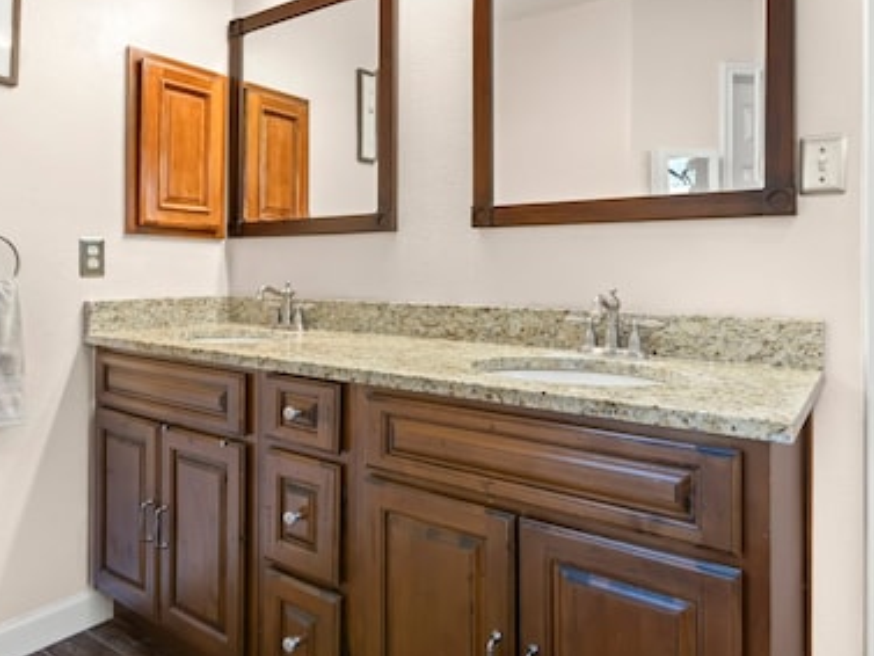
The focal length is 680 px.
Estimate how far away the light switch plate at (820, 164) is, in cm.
131.3
